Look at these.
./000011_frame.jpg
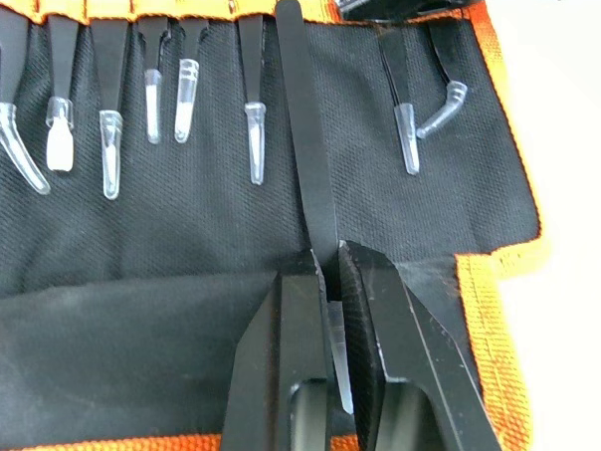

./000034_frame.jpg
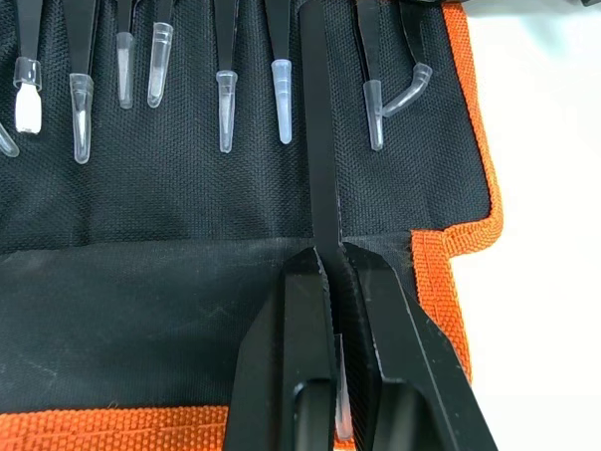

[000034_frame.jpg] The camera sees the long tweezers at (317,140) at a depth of 0.118 m.
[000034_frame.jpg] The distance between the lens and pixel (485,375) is 0.116 m.
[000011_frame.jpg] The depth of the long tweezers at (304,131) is 0.114 m.
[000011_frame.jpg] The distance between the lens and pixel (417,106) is 0.127 m.
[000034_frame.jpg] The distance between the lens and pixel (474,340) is 0.117 m.
